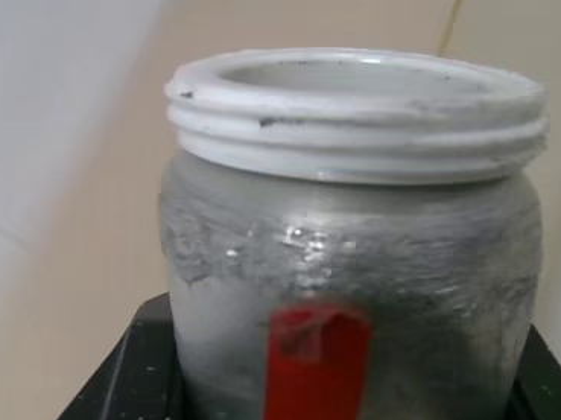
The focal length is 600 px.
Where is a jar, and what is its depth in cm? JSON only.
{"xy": [351, 181], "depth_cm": 5.5}
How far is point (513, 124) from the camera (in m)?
0.056
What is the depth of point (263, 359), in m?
0.060
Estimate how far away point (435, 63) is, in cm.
7.6
